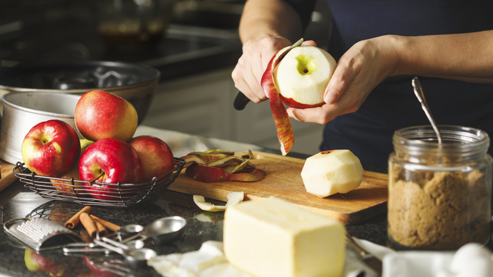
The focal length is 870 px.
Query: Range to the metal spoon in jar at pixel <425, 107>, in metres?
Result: 0.968 metres
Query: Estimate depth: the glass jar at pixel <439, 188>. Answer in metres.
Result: 0.905 metres
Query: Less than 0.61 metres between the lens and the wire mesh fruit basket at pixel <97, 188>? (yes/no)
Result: no
